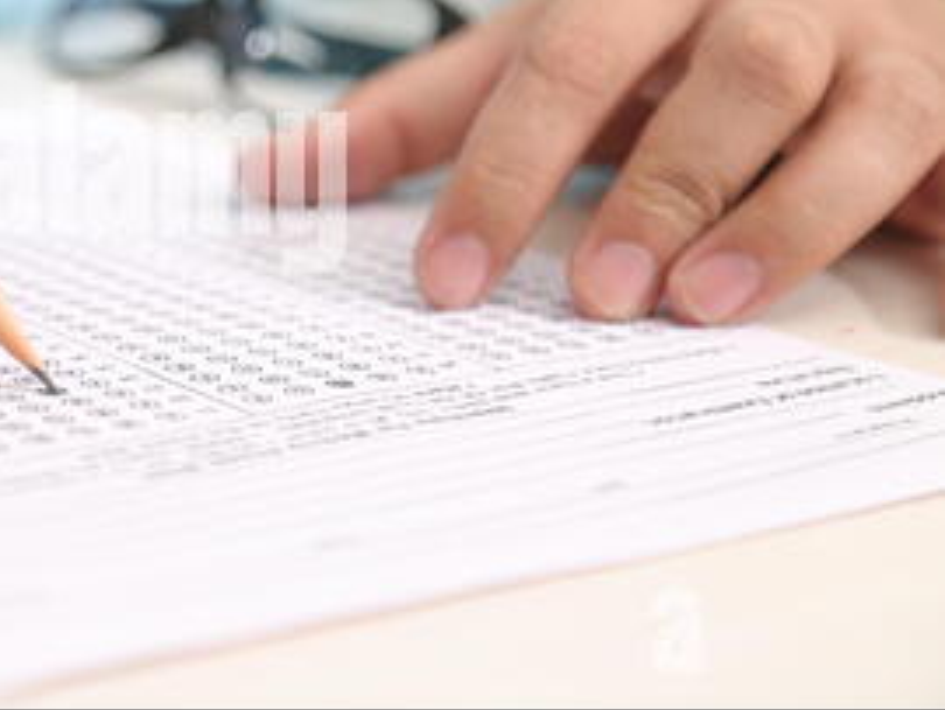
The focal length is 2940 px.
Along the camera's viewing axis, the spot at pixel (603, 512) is 57.2 centimeters out.
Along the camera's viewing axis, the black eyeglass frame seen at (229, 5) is 91.1 centimeters out.
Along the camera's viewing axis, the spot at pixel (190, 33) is 91.5 centimeters out.
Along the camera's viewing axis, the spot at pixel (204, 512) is 56.4 centimeters out.
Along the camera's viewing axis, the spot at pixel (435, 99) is 78.1 centimeters out.
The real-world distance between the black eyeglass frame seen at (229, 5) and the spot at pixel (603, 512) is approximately 36.7 centimeters.
